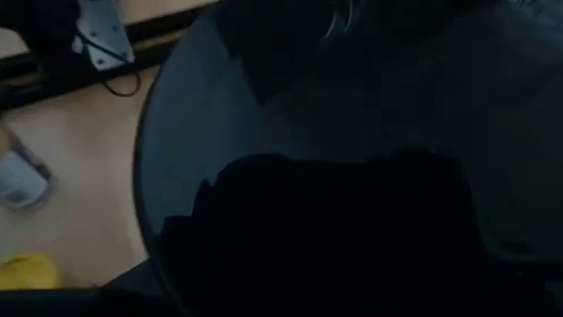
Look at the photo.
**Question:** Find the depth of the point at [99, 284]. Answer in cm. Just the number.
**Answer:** 35.3

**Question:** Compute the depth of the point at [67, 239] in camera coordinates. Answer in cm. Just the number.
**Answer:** 37.3

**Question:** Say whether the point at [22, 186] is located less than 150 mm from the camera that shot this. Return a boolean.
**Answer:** False

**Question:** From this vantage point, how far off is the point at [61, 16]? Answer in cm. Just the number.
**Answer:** 39.3

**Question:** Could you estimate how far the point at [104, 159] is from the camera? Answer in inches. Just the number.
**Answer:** 16.6

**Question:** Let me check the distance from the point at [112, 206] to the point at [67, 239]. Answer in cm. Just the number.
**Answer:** 5.3

